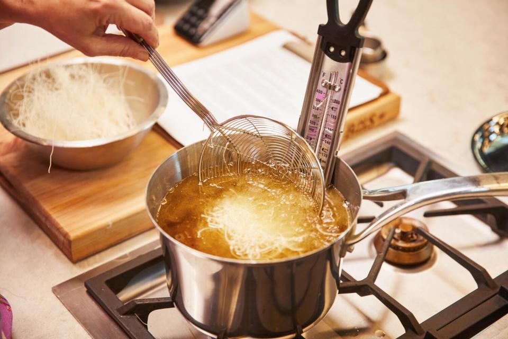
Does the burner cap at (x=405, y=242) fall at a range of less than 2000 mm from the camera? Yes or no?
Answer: Yes
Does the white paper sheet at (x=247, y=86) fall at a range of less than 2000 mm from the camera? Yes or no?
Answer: Yes
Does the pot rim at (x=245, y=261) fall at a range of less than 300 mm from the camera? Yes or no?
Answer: No
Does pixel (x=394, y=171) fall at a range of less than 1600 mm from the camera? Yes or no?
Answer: Yes
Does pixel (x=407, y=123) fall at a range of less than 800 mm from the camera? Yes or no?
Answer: No
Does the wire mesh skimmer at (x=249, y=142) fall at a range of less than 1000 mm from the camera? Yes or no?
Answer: Yes
